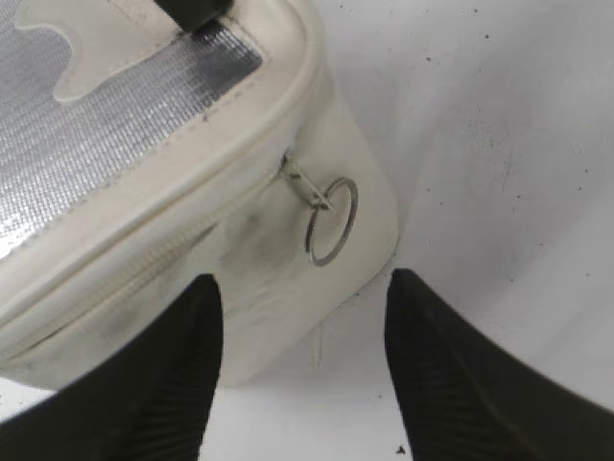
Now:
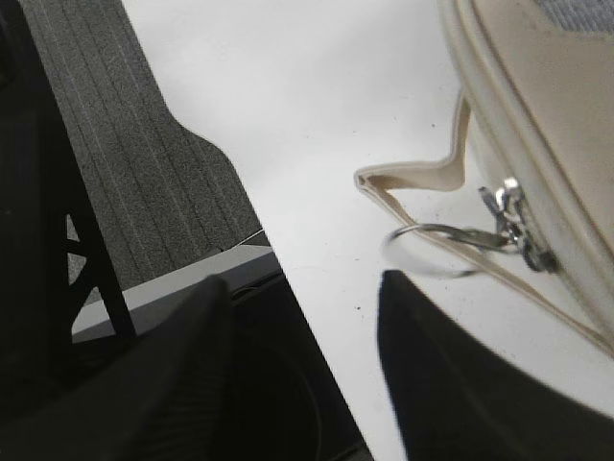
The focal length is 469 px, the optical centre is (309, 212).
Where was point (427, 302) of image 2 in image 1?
on the gripper
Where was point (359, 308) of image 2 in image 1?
out of view
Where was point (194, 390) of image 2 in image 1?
on the gripper
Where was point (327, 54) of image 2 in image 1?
out of view
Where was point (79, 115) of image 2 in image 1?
out of view
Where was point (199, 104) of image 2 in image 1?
out of view
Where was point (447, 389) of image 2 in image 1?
on the gripper
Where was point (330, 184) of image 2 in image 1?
out of view
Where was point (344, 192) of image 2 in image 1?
out of view
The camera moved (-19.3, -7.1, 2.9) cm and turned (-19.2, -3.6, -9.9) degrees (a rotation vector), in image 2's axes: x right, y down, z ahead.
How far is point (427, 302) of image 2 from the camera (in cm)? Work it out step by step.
Match in image 1: it moves with the camera, so can't triangulate
Depth by eye ≈ 10.1 cm
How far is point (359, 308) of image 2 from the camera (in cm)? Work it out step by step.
Match in image 1: out of view, so can't triangulate
Depth by eye ≈ 25.1 cm
